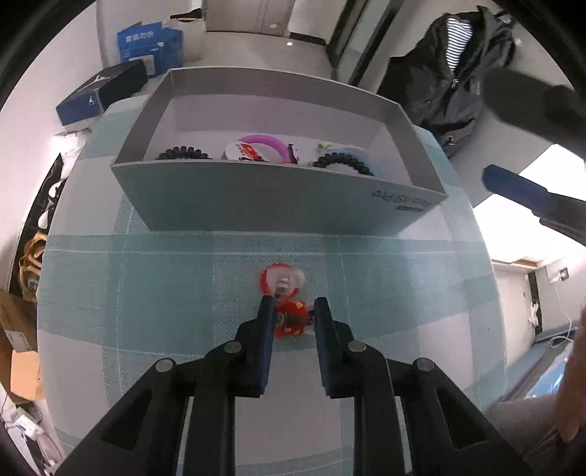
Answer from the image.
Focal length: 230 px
Looking at this photo, is the spot at column 453, row 145 or the spot at column 345, row 194 farther from where the picture was taken? spot at column 453, row 145
How far back from the lens is the spot at column 308, row 148 (millimeters)? A rough figure will do. 176
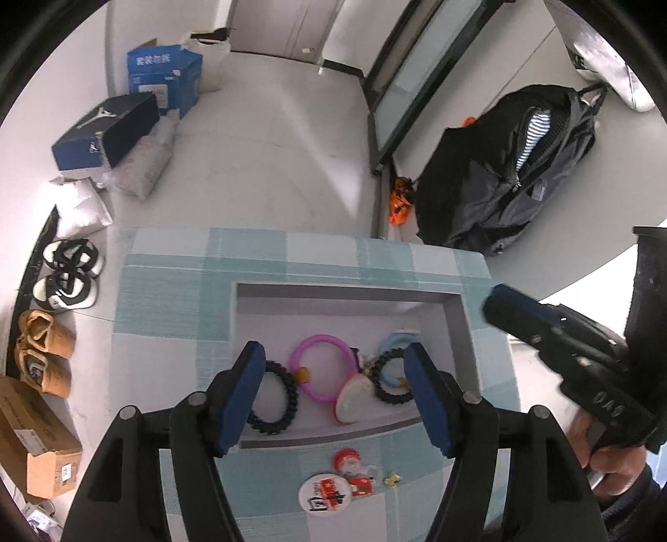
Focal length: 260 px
Looking at this photo, is the spot at column 185, row 145 or the spot at column 360, row 287 farther from where the picture was taken? spot at column 185, row 145
How far back from the lens is the spot at column 542, row 209 (millimeters)? A rough figure will do. 373
